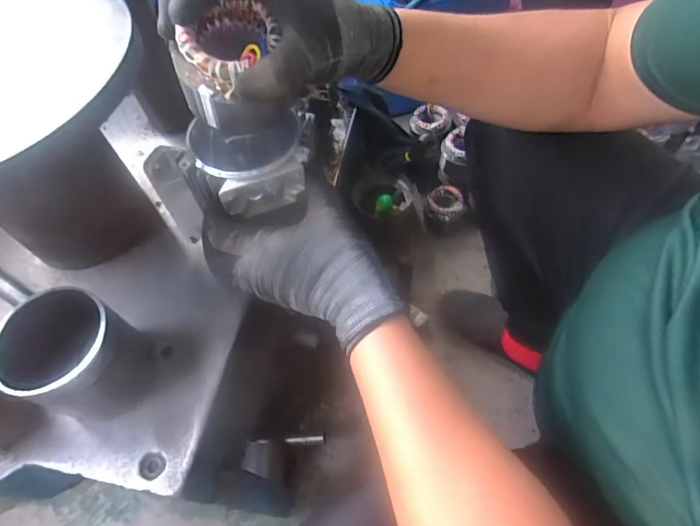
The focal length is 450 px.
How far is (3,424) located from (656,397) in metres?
0.503

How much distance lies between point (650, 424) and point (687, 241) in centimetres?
13.5

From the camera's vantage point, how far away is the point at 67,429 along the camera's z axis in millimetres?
397

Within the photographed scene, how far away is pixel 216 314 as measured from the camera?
0.444 m

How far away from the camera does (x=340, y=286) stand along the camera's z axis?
34.2cm

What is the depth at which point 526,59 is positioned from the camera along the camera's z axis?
1.235 ft

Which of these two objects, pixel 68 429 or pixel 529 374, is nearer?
pixel 68 429

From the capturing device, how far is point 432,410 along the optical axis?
0.982 feet

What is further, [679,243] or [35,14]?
[35,14]

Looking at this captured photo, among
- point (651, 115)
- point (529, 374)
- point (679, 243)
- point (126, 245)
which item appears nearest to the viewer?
point (679, 243)

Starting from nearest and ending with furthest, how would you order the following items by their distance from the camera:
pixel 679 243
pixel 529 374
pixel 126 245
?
pixel 679 243
pixel 126 245
pixel 529 374

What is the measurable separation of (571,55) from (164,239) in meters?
0.443

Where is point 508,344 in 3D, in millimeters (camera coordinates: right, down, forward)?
(267, 137, 750)

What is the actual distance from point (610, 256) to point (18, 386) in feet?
1.624

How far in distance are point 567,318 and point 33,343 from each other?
0.453 m

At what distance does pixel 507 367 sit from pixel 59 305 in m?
0.716

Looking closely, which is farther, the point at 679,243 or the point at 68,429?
the point at 68,429

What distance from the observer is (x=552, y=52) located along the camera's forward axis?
1.250 feet

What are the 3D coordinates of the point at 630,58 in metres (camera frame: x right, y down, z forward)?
(0.231, -0.168, 0.367)

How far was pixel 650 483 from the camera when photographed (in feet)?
0.957

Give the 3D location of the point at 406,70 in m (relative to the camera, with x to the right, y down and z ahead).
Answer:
(0.047, -0.158, 0.367)

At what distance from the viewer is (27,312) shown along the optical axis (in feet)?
1.144

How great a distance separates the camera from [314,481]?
2.403 feet
